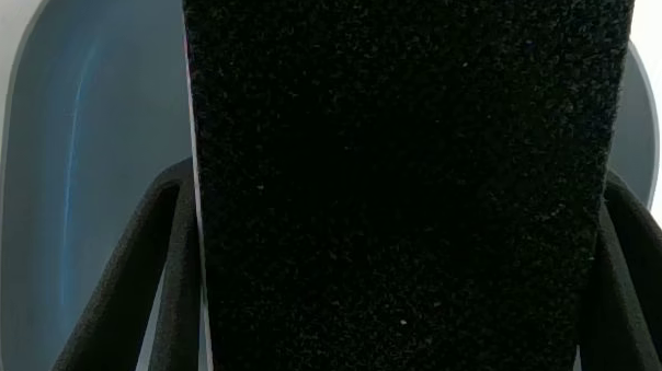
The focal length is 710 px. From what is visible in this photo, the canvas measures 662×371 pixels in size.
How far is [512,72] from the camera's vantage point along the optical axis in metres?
0.088

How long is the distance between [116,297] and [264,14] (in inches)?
1.70

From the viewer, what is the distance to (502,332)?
0.329 ft

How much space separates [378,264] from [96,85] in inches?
3.58

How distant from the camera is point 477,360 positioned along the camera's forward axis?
0.333 ft

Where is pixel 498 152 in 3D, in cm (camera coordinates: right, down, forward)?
(2.1, -0.4, 9.2)

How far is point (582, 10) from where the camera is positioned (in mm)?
86

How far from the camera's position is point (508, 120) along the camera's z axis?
0.295 ft

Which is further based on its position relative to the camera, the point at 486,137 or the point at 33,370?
the point at 33,370

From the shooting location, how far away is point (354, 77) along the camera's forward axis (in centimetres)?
8.8

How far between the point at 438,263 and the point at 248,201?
2.7cm

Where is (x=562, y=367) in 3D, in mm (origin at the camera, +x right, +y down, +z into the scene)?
(34, 26, 103)

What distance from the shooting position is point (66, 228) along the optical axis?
0.535ft

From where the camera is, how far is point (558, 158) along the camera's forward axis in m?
0.092

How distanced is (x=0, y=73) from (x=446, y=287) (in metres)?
0.117

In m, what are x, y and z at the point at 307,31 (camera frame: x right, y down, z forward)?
(-0.003, -0.018, 0.086)

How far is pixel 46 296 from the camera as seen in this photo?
16.0cm

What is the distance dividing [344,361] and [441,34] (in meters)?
0.047

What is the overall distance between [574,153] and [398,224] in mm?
24

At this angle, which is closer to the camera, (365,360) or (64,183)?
(365,360)

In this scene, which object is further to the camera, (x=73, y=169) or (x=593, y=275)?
(x=73, y=169)
